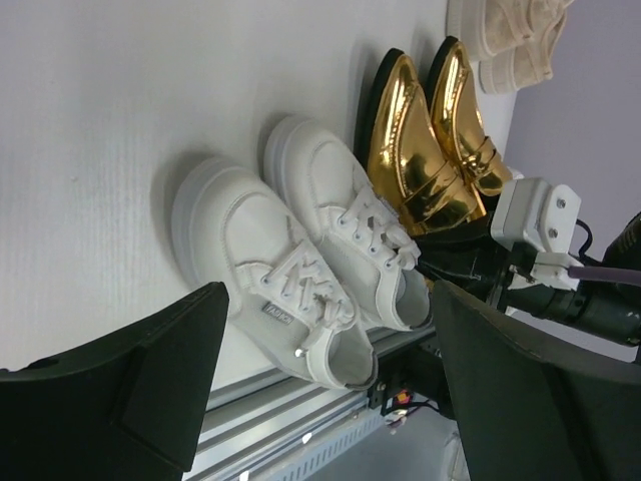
Q1. If I tell someone standing where the camera is to look left of the chunky white sneaker at column 236, row 235 to find the sole at column 366, row 124, is that correct advice?
A1. no

Q2. If the photo were cut vertically halfway between the sole at column 366, row 124 and the chunky white sneaker at column 236, row 235, would the sole at column 366, row 124 be on the right or left piece?
A2. right

Q3. If pixel size alone were used to judge real size, would that method overestimate or underestimate the sole at column 366, row 124 relative to the chunky white sneaker at column 236, row 235?
A3. underestimate

Q4. Moving the sole at column 366, row 124 and the chunky white sneaker at column 236, row 235 only sideways so that one eclipses the other as seen from the camera, which gets eclipsed, the sole at column 366, row 124 or the chunky white sneaker at column 236, row 235?
A4. the sole

Q5. Suppose the gripper picks items starting from the bottom of the frame and working up. Which of the chunky white sneaker at column 236, row 235 or the sole at column 366, row 124 does it pick second?
A5. the sole

